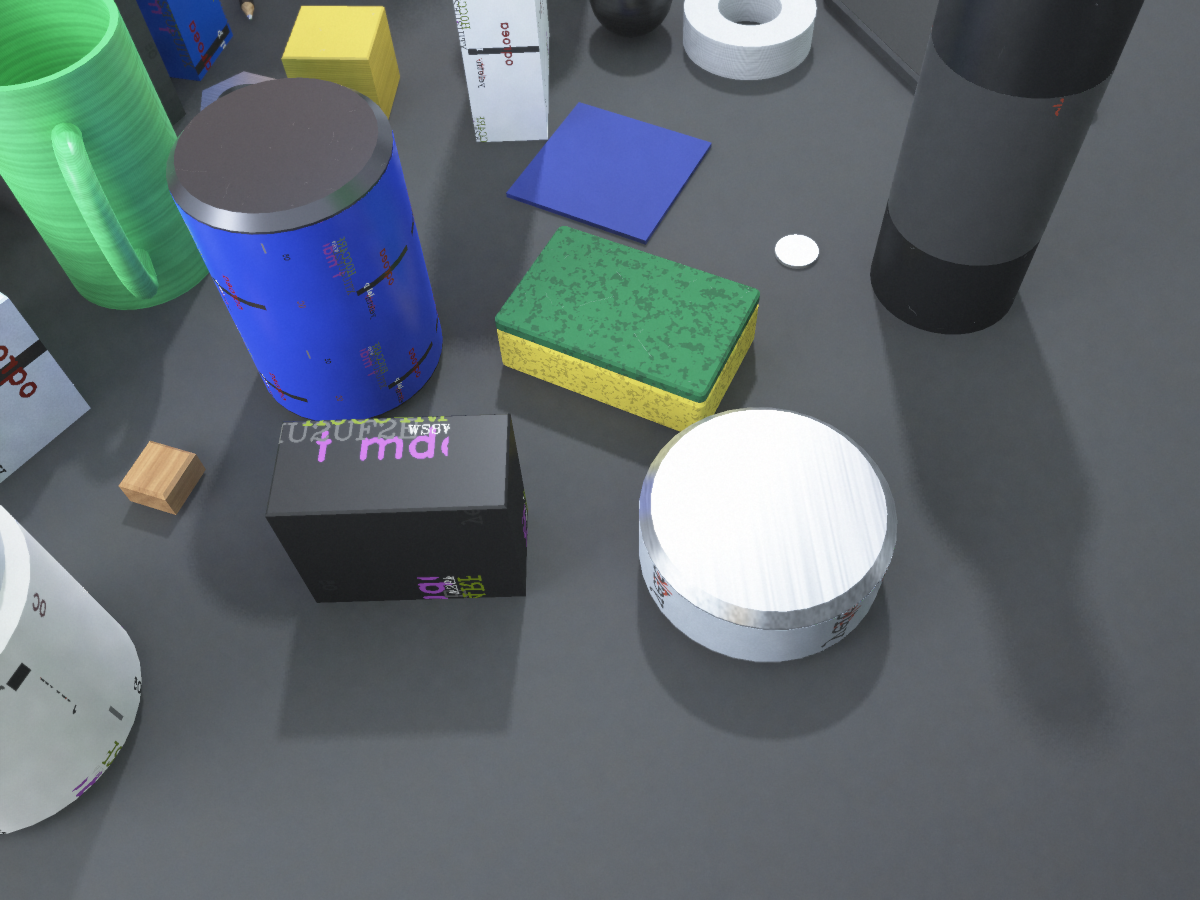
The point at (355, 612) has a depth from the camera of 366mm.
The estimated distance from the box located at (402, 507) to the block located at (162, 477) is 122mm.
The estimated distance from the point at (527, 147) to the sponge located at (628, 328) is 149mm.
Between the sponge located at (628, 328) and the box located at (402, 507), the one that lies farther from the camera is the sponge.
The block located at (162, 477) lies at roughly 384mm from the camera.
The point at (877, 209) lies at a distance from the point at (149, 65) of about 343mm.
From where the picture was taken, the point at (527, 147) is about 498mm away.
